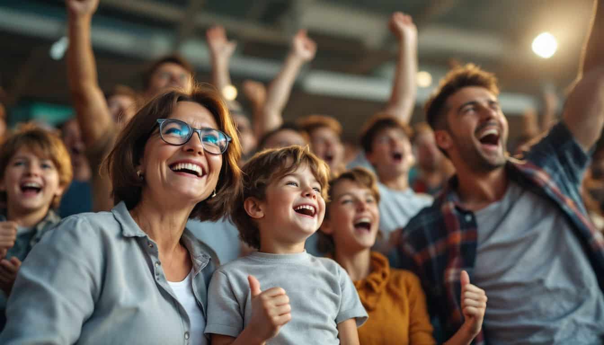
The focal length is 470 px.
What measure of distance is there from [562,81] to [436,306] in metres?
9.88

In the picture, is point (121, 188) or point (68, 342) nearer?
point (68, 342)

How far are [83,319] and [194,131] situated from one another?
655 millimetres

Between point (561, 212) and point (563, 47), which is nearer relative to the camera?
point (561, 212)

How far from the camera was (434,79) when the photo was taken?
9.98 m

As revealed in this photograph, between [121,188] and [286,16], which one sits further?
[286,16]

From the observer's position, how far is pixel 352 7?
797 centimetres

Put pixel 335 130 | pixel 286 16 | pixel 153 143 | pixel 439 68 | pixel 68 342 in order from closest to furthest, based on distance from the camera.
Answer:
pixel 68 342, pixel 153 143, pixel 335 130, pixel 286 16, pixel 439 68

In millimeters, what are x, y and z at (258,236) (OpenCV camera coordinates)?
(-174, 252, 1865)

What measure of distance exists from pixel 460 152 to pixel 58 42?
5958 millimetres

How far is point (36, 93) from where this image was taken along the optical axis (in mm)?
8984

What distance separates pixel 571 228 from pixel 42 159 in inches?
98.3

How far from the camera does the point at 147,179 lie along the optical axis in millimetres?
1561

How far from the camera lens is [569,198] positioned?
2.21 m

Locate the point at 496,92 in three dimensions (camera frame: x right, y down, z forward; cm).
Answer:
(106, -43, 256)

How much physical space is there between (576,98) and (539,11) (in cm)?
654

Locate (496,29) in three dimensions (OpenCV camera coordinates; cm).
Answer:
(360, -265, 872)

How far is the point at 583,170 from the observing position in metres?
2.27

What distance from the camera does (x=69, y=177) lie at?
7.86ft

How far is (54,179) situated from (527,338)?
89.4 inches

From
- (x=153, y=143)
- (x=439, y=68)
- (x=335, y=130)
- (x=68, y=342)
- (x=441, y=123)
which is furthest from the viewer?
(x=439, y=68)

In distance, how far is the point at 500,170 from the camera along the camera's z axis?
2393 mm

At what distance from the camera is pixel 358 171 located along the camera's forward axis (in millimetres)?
2312
